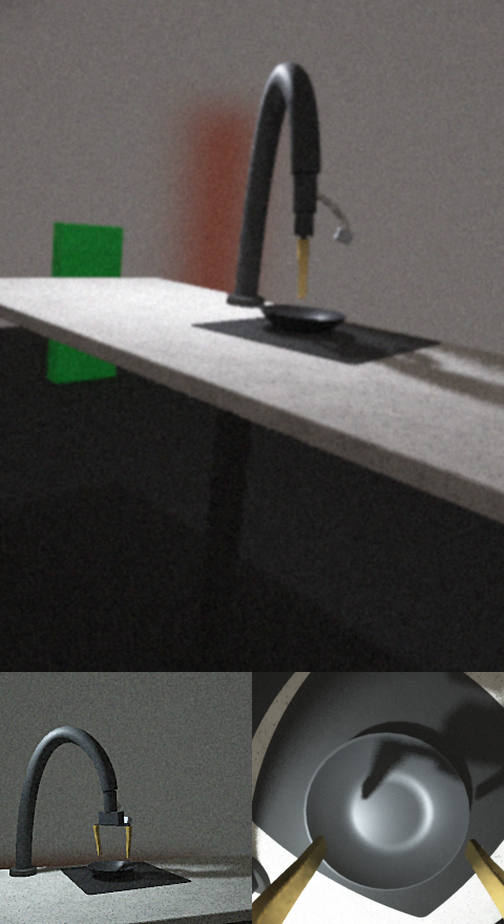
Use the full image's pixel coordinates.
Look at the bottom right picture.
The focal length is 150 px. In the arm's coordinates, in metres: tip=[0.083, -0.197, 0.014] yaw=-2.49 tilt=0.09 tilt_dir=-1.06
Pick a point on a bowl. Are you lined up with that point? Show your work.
Bowl: pixel (387, 811)
Spot straight below the gripper: (395, 818)
Gap right in the picture ≈ -0.009 m
Gap up in the picture ≈ 0.009 m
Picture right, in the arm's axes = (cos(yaw), sin(yaw)) = (cos(-2.49), sin(-2.49)) = (-0.795, -0.606)
Picture up, in the arm's axes = (-sin(yaw), cos(yaw)) = (0.606, -0.795)
Move = gap right · picture right + gap up · picture up = -0.009 · (-0.795, -0.606) + 0.009 · (0.606, -0.795) = (0.013, -0.002) m
Target = tip + move = (0.083, -0.197) + (0.013, -0.002) = (0.096, -0.199) m
Distance to move = √(0.013² + (-0.002)²) = 0.013 m
Lined up (within 0.02 m)? 0.013 < 0.02, so yes
